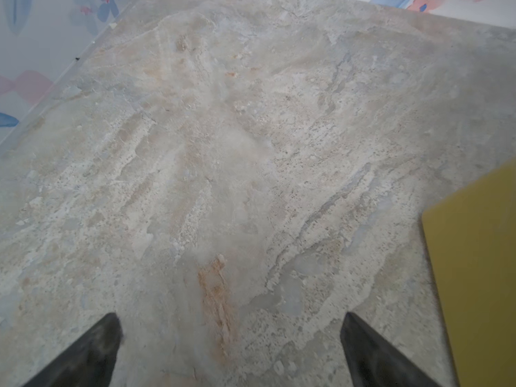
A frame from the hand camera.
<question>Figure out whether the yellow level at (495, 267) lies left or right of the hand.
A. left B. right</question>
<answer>B</answer>
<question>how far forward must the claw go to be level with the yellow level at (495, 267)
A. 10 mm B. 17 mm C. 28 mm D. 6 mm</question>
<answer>C</answer>
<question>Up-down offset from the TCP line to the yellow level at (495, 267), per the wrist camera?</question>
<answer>Up: 1 mm</answer>
